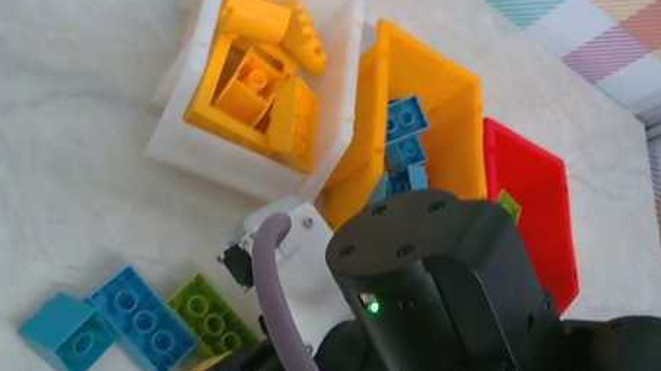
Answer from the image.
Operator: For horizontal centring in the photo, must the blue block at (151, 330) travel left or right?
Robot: Right.
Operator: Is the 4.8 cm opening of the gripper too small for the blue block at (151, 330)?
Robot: No.
